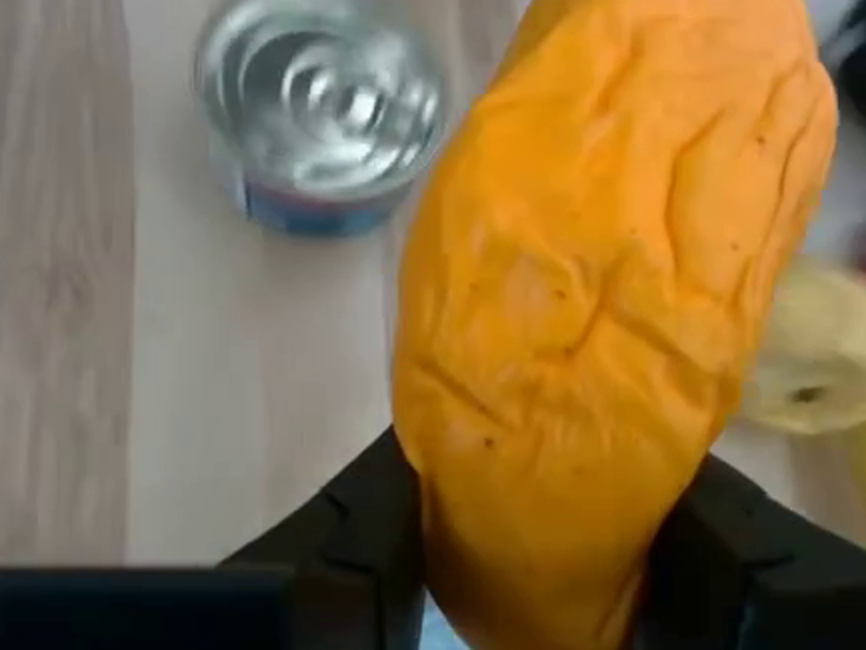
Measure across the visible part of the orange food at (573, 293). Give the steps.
True size ≈ 4.3 cm
Edge pixels: (411, 229), (744, 361)
Apparent size = √((744 - 411)² + (361 - 229)²) = 358 px
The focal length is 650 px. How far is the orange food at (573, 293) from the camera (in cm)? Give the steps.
Distance = focal length · true size / apparent size = 650 · 4.3 / 358 = 7.8 cm
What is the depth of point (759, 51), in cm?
8.0
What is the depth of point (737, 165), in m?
0.076
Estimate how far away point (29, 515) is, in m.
0.199
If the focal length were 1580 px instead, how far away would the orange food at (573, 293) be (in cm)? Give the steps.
Distance = focal length · true size / apparent size = 1580 · 4.3 / 358 = 19.0 cm
